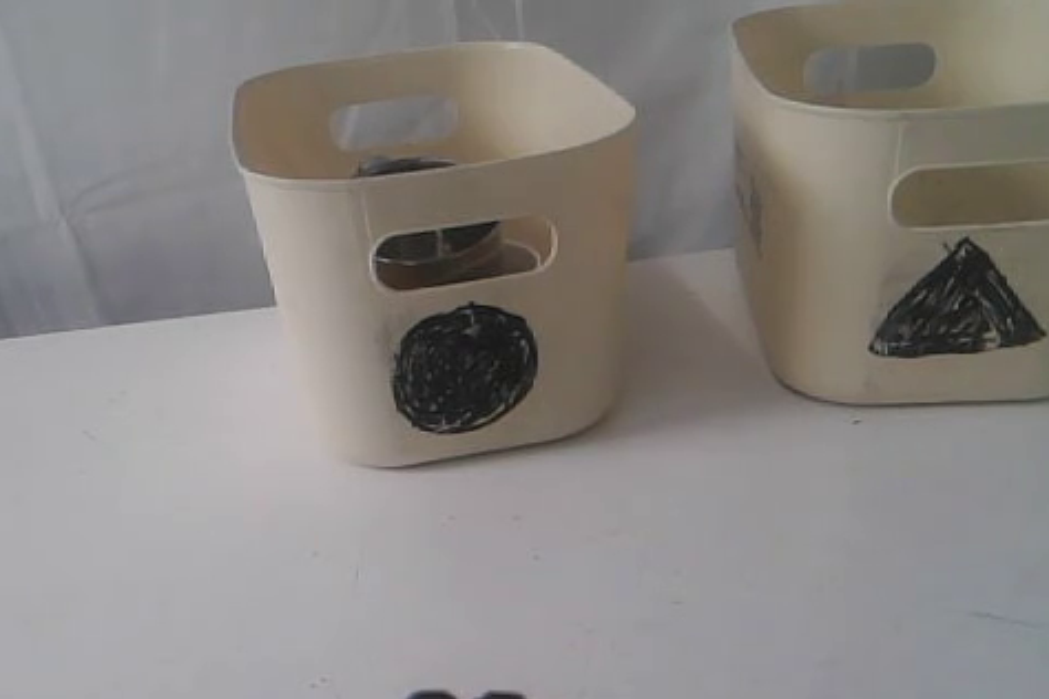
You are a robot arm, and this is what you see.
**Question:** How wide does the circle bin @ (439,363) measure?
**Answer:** 156 mm

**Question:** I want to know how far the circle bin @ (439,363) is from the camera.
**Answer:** 487 mm

